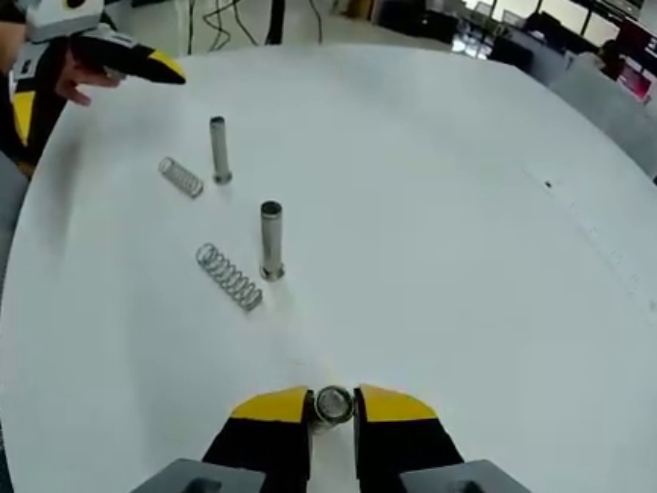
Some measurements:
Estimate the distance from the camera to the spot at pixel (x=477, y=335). roughly 194 mm
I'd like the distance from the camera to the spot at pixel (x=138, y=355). roughly 155 mm
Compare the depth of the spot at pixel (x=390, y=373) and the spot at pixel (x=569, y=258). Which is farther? the spot at pixel (x=569, y=258)
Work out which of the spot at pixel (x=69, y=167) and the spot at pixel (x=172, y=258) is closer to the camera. the spot at pixel (x=172, y=258)
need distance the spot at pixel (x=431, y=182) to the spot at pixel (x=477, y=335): roughly 157 mm
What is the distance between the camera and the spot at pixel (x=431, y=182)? roughly 294 mm
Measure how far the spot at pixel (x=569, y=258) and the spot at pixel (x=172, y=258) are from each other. roughly 356 mm
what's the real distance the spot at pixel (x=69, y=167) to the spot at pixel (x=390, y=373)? roughly 356 mm
